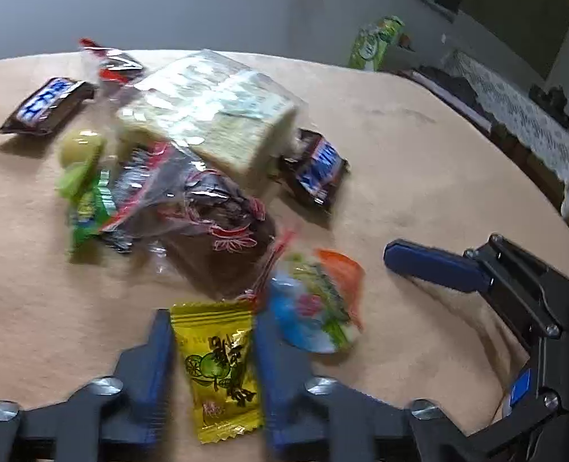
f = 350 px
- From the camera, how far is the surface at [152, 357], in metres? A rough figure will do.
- 0.09 m.
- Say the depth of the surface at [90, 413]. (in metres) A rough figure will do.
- 0.06 m.
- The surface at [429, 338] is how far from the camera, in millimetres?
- 161 mm.
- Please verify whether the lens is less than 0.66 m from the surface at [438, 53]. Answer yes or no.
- No.
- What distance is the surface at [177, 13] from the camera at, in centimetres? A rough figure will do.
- 63 cm.
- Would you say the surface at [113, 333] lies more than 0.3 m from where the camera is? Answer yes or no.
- No.
